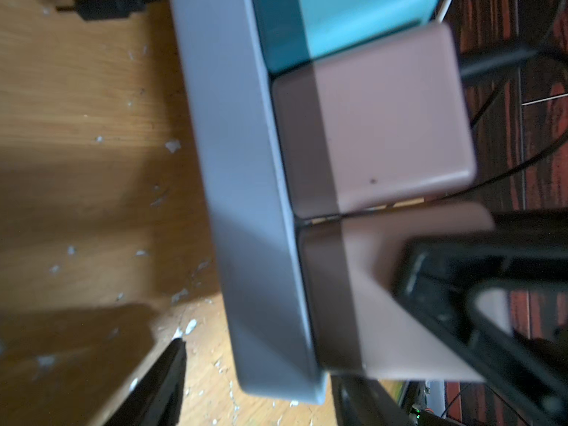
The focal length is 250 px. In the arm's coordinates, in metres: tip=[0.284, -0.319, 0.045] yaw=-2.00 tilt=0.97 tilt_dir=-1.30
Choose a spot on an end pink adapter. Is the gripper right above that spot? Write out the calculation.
End pink adapter: at (380, 323)
Spot straight below the gripper: (198, 325)
Offset right in the picture ≈ -0.001 m
Offset up in the picture ≈ 0.019 m
Picture right, in the arm's axes = (cos(yaw), sin(yaw)) = (cos(-2.00), sin(-2.00)) = (-0.416, -0.909)
Picture up, in the arm's axes = (-sin(yaw), cos(yaw)) = (0.909, -0.416)
Move = offset right × picture right + offset up × picture up = -0.001 × (-0.416, -0.909) + 0.019 × (0.909, -0.416) = (0.018, -0.007) m
Goal = tip + move = (0.284, -0.319) + (0.018, -0.007) = (0.302, -0.326) m
Length of the move = √(0.018² + (-0.007)²) = 0.019 m
Lined up (within 0.02 m)? 0.019 < 0.02, so yes
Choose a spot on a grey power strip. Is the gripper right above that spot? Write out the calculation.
Grey power strip: at (246, 214)
Spot straight below the gripper: (198, 325)
Offset right in the picture ≈ -0.019 m, after correcting for the viewing angle (in raw pixels, the point is right of the landing spot)
Offset up in the picture ≈ 0.047 m
Picture right, in the arm's axes = (cos(yaw), sin(yaw)) = (cos(-2.00), sin(-2.00)) = (-0.416, -0.909)
Picture up, in the arm's axes = (-sin(yaw), cos(yaw)) = (0.909, -0.416)
Move = offset right × picture right + offset up × picture up = -0.019 × (-0.416, -0.909) + 0.047 × (0.909, -0.416) = (0.051, -0.002) m
Goal = tip + move = (0.284, -0.319) + (0.051, -0.002) = (0.335, -0.321) m
Length of the move = √(0.051² + (-0.002)²) = 0.051 m
Lined up (within 0.02 m)? 0.051 ≥ 0.02, so no
